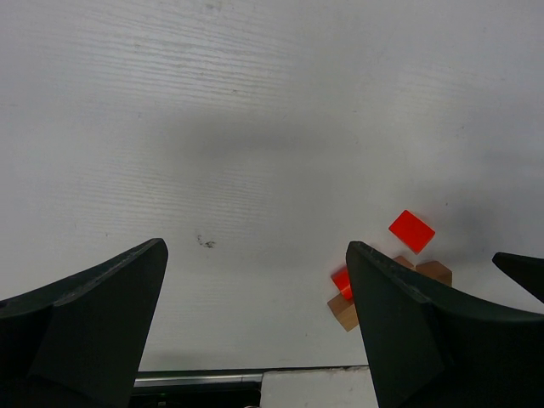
Is the tan block seen at (342,308) further left than the gripper is? Yes or no? -> No
What is the depth gap between the gripper fingertips and the tan block seen at (342,308), along the approach direction only? Give it in millimeters. No need to be exact. Leave out the unit. -> 46
